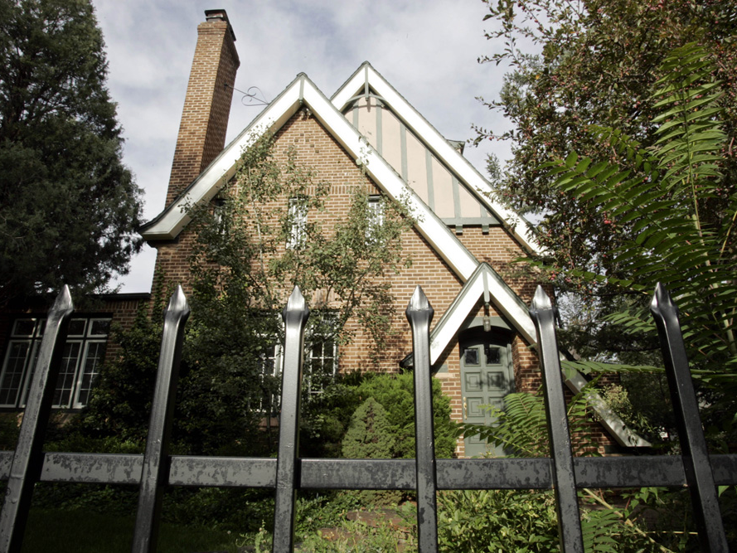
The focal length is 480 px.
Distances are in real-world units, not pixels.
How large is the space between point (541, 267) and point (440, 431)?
5.58 m

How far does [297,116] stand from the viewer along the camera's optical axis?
12687mm

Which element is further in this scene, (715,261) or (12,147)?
(12,147)

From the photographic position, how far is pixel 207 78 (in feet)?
45.6

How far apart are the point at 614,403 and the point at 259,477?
34.8 ft

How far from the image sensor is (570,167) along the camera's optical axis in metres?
1.66

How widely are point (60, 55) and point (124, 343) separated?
9.68 meters

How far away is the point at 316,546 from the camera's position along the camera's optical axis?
441 centimetres

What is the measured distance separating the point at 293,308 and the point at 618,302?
59.6 ft

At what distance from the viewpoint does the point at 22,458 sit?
1274 mm

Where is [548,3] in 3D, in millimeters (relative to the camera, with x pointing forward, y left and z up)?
(7550, -2847, 4319)

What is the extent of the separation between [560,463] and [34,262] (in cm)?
1339

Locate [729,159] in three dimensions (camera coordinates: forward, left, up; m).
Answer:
(5.53, -4.19, 1.36)

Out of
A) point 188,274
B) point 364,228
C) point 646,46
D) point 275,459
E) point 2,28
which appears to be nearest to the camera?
point 275,459

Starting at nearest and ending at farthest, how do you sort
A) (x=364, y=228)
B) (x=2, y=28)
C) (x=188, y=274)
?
(x=364, y=228), (x=188, y=274), (x=2, y=28)

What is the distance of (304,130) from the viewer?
1249 centimetres

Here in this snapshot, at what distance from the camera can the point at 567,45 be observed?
24.3 feet

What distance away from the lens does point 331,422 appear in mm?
8230

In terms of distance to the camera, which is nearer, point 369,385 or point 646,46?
point 646,46

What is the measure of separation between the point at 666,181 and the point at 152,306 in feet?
36.9

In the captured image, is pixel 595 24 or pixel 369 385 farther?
pixel 369 385

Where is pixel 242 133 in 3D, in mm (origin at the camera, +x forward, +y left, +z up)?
(11786, 3107, 3517)

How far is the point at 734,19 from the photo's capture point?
629cm
